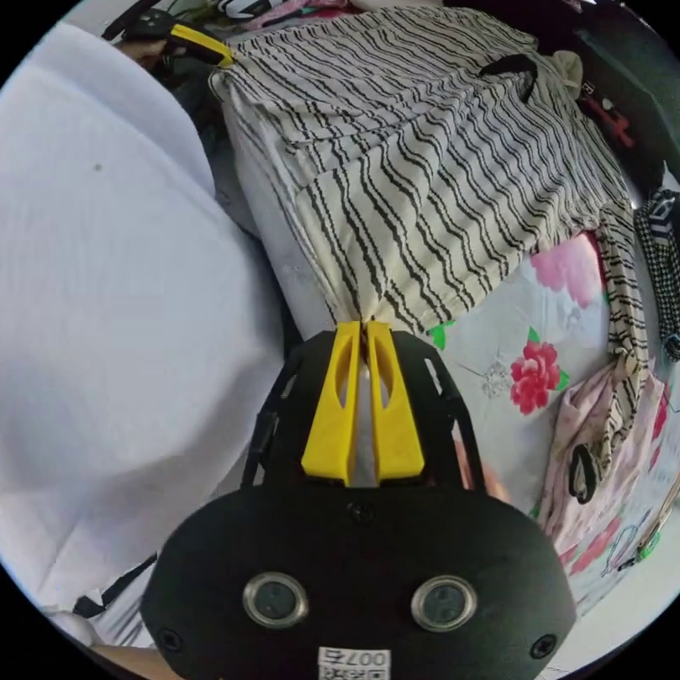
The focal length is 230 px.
**The spot at (x=398, y=498) and the spot at (x=391, y=422): which one is nearer to the camera?**
the spot at (x=398, y=498)

**How far would I have to move to get from the spot at (x=398, y=498) to the spot at (x=506, y=454) in a straight line?**
0.270 m

**What's the distance between the spot at (x=512, y=323) and the spot at (x=396, y=446)?**
0.235 m

**What is the depth value of the spot at (x=396, y=446)?**
0.063 m

